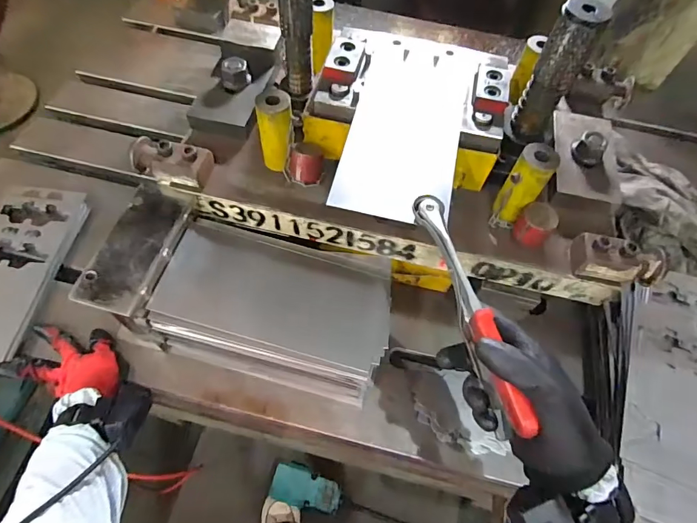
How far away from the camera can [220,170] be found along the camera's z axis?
0.533 meters

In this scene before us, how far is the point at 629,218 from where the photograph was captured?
69.0cm

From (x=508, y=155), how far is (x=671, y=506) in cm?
42.5

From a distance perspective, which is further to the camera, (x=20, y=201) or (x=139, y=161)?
(x=20, y=201)

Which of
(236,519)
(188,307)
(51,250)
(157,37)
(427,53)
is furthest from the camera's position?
(236,519)

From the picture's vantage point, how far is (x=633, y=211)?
689mm

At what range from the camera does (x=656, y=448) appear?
47.3 cm

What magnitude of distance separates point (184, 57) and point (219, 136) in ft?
1.400

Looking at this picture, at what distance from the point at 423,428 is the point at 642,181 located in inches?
21.19

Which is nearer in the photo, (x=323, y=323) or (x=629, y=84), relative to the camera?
(x=323, y=323)

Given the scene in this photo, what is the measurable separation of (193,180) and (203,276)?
0.116 m

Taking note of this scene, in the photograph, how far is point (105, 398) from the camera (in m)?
0.443

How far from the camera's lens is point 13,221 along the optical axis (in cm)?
61.8

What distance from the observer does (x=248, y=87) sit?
59.0cm

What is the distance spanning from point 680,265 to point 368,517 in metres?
1.051

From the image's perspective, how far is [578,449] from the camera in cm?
28.6

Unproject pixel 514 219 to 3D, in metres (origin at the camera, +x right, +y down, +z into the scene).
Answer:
(0.202, -0.051, 0.515)

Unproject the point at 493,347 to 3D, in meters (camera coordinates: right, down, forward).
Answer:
(0.102, 0.061, 0.298)

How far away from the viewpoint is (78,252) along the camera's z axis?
628 millimetres

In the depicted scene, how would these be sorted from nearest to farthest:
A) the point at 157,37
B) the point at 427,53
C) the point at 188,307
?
the point at 188,307 → the point at 427,53 → the point at 157,37

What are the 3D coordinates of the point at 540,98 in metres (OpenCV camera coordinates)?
(0.224, -0.190, 0.494)

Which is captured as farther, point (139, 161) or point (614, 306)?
point (614, 306)

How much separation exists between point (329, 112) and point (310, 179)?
3.26 inches
